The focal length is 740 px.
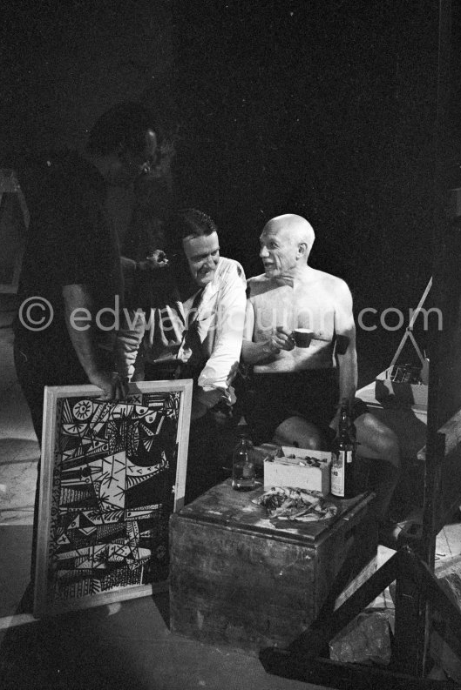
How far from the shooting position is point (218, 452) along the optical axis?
409 centimetres

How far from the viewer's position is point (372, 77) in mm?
3673

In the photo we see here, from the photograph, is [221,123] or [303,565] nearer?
[303,565]

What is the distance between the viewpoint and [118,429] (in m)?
3.69

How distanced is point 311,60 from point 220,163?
2.21 ft

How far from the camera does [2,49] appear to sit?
11.0ft

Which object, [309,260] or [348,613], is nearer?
[348,613]

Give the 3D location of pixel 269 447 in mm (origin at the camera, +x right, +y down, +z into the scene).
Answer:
(210, 551, 3982)

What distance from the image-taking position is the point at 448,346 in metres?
3.12

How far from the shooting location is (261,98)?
368cm

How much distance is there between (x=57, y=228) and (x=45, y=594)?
176cm

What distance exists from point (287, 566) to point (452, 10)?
2354 mm

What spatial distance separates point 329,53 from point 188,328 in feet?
5.06

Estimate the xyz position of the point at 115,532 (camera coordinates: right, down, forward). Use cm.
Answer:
(-58, 94, 373)

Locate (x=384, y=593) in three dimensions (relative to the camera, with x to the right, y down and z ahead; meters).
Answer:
(0.80, 1.29, 3.83)

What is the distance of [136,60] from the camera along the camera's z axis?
3.51 meters

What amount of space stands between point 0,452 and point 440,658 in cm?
257

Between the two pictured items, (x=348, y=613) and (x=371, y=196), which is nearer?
(x=348, y=613)

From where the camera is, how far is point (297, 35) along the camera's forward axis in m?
3.65

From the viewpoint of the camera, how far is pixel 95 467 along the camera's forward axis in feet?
12.0

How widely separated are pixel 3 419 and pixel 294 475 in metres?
1.58
